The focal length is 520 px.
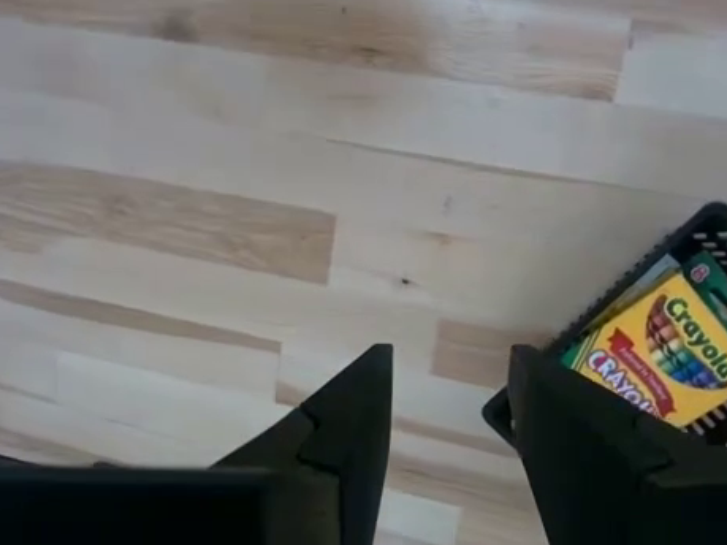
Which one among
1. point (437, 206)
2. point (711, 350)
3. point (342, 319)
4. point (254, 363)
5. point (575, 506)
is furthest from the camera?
point (254, 363)

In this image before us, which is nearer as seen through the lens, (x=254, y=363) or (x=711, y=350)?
(x=711, y=350)

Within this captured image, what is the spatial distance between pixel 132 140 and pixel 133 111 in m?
0.018

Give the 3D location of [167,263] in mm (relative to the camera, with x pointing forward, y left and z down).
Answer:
(357, 131, -6)

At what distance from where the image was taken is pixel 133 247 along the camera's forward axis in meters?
0.361

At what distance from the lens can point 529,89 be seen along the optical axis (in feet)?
0.922

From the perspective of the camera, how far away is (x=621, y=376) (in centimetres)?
26.2

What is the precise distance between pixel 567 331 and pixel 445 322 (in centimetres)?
7.5

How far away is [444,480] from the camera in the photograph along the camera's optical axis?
33.5 cm

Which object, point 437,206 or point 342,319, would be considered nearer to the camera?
point 437,206

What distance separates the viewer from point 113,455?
1.305ft

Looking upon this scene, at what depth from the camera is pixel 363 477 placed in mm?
74

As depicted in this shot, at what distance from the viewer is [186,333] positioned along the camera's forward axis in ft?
1.192

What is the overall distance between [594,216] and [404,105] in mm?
127

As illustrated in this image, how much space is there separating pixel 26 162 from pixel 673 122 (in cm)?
41.3

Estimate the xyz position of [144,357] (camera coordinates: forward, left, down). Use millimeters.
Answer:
(375, 154, 60)

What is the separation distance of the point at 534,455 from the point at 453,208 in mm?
229

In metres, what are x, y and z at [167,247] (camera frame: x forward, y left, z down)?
(0.355, 0.131, -0.016)

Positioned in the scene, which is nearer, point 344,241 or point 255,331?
point 344,241

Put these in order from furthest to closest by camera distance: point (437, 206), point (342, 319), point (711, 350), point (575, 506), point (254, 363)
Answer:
point (254, 363), point (342, 319), point (437, 206), point (711, 350), point (575, 506)

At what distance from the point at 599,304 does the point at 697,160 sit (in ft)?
0.315

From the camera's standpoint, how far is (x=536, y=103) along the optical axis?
0.281 m

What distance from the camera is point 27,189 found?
1.224ft
